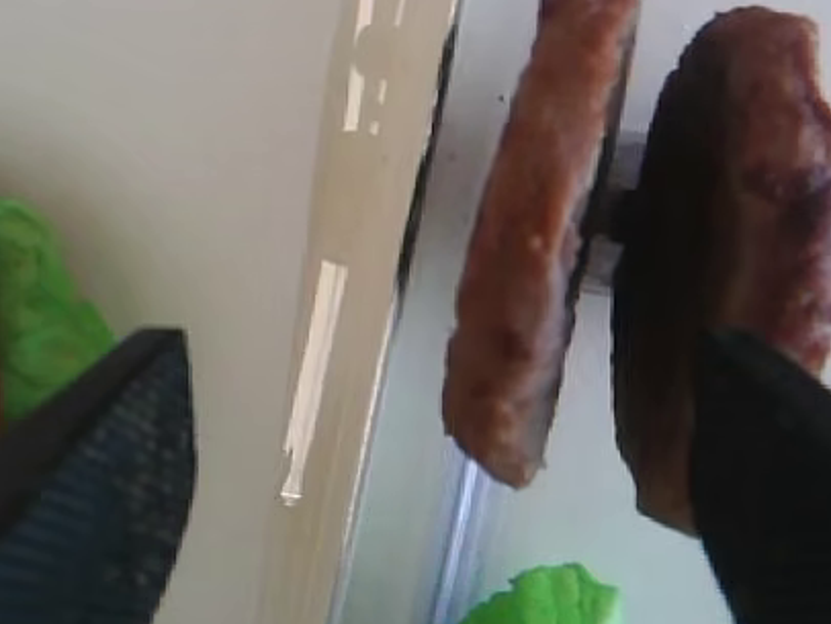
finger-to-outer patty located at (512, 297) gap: 0.02m
